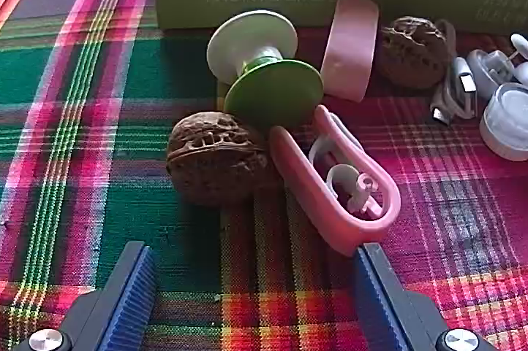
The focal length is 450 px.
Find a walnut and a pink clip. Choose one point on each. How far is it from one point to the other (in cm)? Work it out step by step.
Walnut: at (214, 158), depth ≈ 12.4 cm
Pink clip: at (346, 187), depth ≈ 12.8 cm
Offset in the image plane ≈ 3.9 cm
Depth offset = 12.8 - 12.4 = 0.4 cm
Distance = sqrt(offset in the image plane^2 + depth offset^2) = sqrt(3.9^2 + 0.4^2) = 3.9 cm
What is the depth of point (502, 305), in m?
0.117
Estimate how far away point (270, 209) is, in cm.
13.8
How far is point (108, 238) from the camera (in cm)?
13.0
